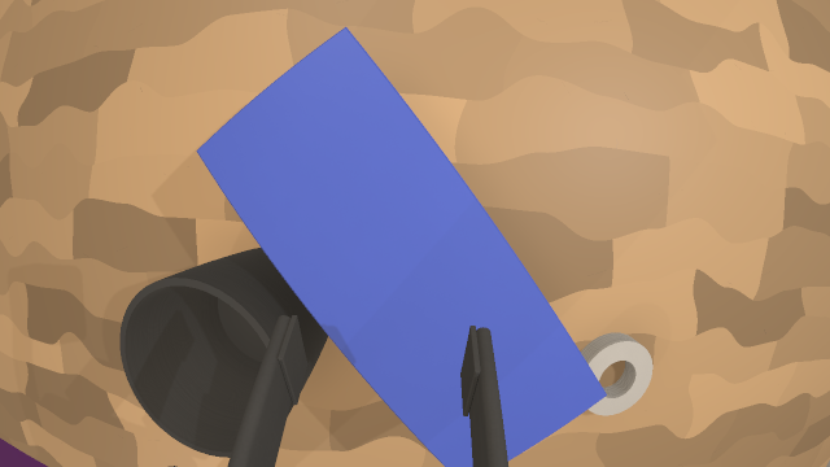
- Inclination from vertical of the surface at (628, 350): 90 deg
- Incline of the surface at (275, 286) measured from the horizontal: 89 deg
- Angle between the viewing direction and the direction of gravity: 7 deg
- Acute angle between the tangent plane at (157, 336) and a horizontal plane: 89 deg
